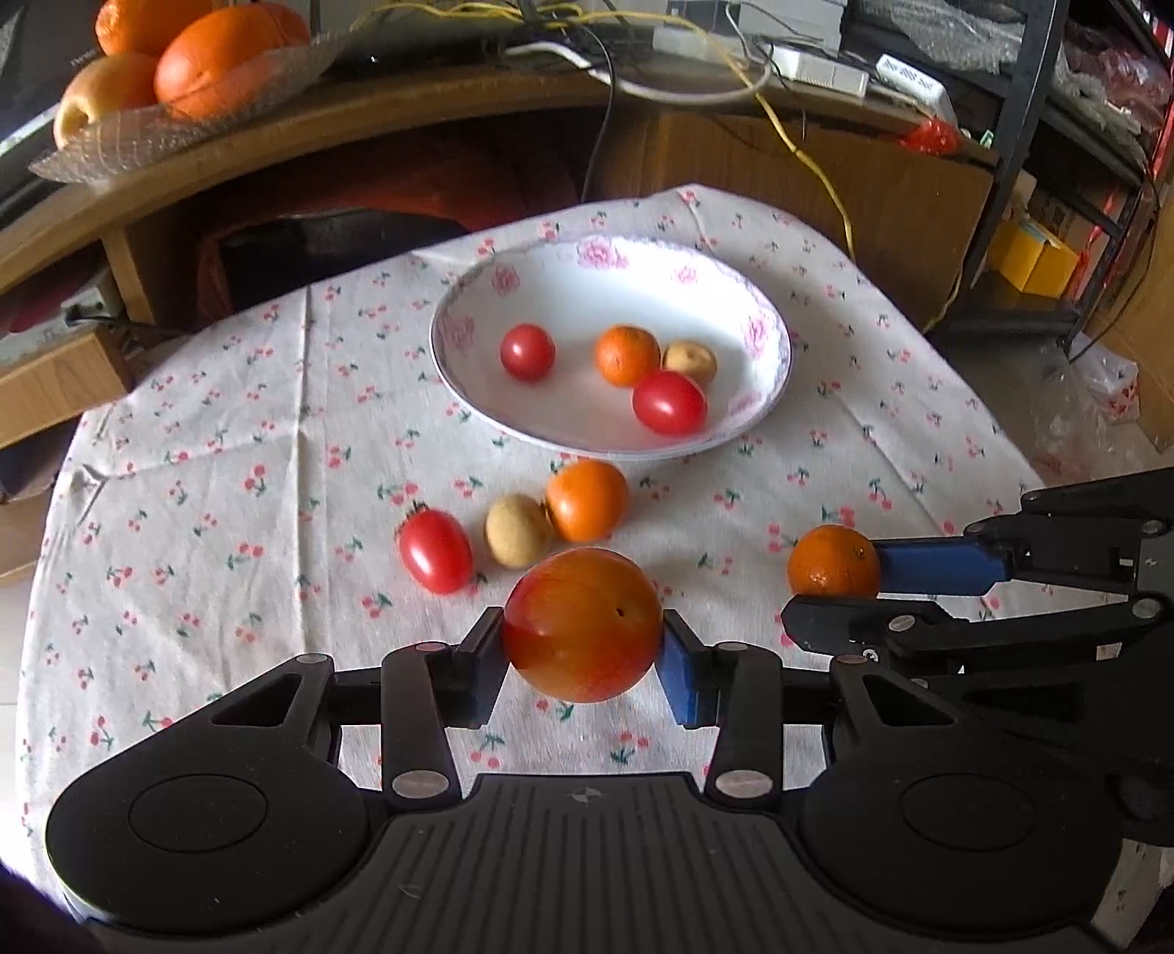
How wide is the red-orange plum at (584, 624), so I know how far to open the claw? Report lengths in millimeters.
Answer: roughly 38 mm
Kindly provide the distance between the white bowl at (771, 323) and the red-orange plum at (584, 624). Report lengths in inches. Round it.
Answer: roughly 8 in
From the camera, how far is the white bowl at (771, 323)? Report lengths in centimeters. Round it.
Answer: roughly 26 cm
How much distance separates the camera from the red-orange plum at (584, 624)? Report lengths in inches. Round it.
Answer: roughly 5 in
